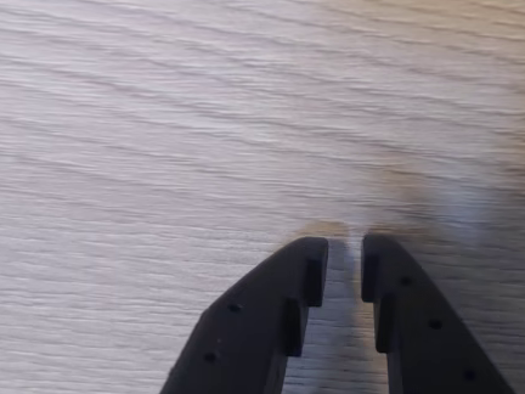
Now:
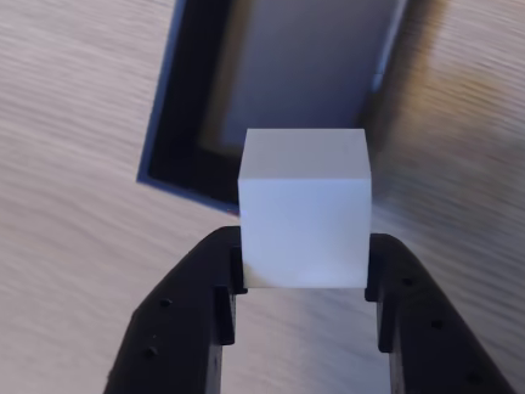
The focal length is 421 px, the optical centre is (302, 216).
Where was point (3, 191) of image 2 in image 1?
out of view
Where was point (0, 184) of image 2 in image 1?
out of view
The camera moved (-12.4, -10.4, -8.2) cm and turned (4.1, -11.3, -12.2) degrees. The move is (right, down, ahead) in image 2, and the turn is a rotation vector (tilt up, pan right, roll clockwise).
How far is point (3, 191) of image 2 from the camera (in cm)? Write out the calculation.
Same point in image 1: out of view, so can't triangulate
Estimated depth ≈ 17.8 cm
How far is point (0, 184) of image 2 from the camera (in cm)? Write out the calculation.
Same point in image 1: out of view, so can't triangulate
Estimated depth ≈ 17.8 cm
